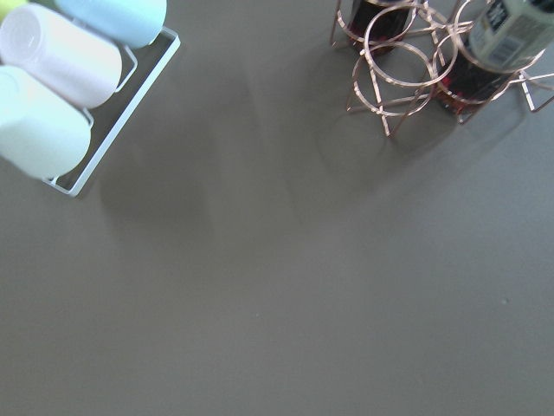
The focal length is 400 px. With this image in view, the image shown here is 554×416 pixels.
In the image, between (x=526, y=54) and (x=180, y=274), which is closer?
(x=526, y=54)

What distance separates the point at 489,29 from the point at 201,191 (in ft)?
1.06

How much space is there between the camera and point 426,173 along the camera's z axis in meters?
0.46

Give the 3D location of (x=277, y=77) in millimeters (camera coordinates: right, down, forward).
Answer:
(0, -160, 486)

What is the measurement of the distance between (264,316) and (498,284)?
0.25m

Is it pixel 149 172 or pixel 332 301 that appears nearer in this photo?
pixel 332 301

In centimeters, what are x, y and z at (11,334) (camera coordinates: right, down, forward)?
(-27.9, 13.0, 42.1)

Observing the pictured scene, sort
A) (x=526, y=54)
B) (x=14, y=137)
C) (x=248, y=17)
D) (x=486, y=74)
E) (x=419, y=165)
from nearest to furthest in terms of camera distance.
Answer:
(x=14, y=137) < (x=526, y=54) < (x=486, y=74) < (x=419, y=165) < (x=248, y=17)

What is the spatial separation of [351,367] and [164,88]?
37.8cm

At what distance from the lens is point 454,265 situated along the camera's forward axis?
1.421ft

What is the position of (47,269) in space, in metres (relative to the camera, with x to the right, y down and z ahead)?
(-0.250, 0.064, 0.437)

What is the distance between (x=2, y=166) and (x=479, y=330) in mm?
558

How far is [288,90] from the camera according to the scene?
1.581 feet

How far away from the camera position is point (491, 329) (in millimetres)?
418

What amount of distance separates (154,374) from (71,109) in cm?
26.7

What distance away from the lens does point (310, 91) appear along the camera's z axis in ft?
1.58

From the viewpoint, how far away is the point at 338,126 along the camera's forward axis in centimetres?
47.1

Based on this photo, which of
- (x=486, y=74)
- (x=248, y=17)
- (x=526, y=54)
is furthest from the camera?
(x=248, y=17)

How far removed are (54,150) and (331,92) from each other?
30.4 centimetres

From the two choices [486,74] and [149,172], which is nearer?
[486,74]

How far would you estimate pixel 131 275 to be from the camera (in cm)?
43.4

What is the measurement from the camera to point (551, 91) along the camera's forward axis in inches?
18.79

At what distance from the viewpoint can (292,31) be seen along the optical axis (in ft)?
1.64
